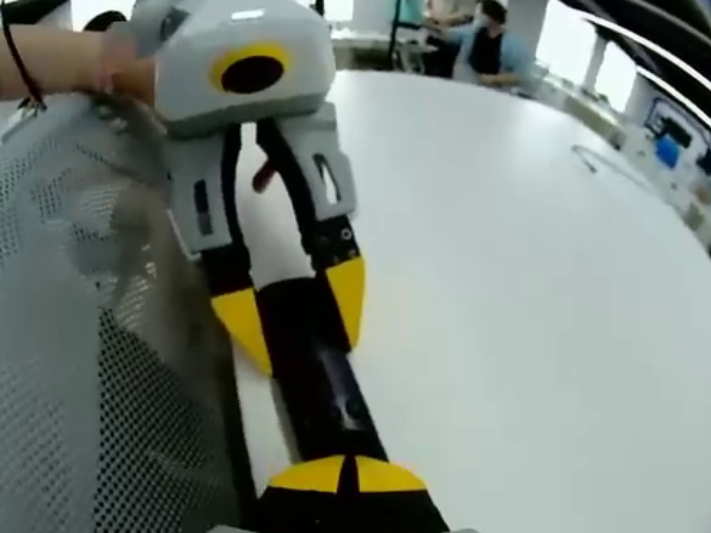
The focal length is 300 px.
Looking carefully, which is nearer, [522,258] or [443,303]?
[443,303]

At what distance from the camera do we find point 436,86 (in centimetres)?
62.8

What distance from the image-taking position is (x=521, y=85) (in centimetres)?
163.5

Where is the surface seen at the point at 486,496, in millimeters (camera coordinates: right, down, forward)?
(71, 116, 113)

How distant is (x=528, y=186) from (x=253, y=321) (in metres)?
0.350

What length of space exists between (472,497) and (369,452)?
0.066 m

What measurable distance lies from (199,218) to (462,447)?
173 mm

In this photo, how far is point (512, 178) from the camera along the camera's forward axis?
0.332 metres

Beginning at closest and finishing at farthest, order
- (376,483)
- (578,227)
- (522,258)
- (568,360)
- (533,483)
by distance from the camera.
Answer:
(376,483) < (533,483) < (568,360) < (522,258) < (578,227)

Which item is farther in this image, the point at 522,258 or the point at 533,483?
the point at 522,258

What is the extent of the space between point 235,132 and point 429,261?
0.505ft

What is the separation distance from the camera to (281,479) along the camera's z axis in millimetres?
71

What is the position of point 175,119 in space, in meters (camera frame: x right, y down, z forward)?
(-0.072, -0.064, 0.098)

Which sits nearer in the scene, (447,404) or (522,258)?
(447,404)

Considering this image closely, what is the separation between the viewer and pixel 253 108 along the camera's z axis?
4.45 inches

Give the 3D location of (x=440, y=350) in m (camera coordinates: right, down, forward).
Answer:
(0.051, 0.049, 0.170)

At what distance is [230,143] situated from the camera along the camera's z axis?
0.438 ft

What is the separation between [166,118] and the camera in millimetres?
96

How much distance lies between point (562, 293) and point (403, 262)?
0.467 feet

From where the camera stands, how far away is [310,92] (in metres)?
0.114

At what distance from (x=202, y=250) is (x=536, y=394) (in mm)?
204

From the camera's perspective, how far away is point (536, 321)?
0.625 ft

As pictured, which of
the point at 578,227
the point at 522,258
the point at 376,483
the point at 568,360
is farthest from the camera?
the point at 578,227
